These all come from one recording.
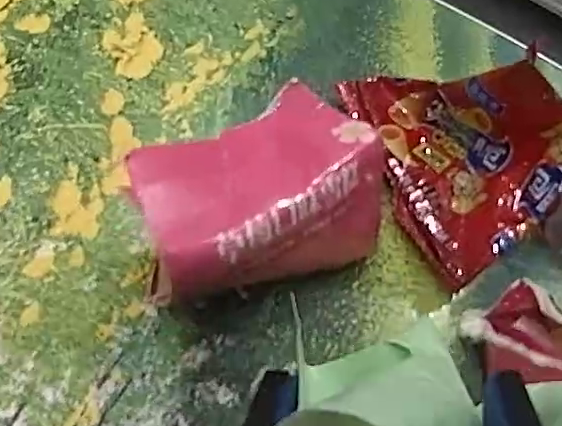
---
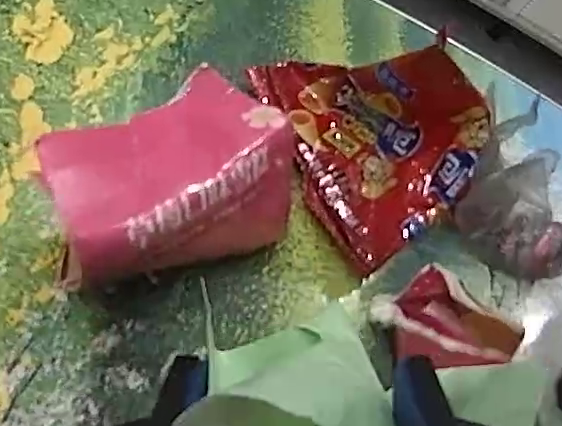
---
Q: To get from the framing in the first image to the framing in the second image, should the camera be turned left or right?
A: Right.
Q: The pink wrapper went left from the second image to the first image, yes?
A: No.
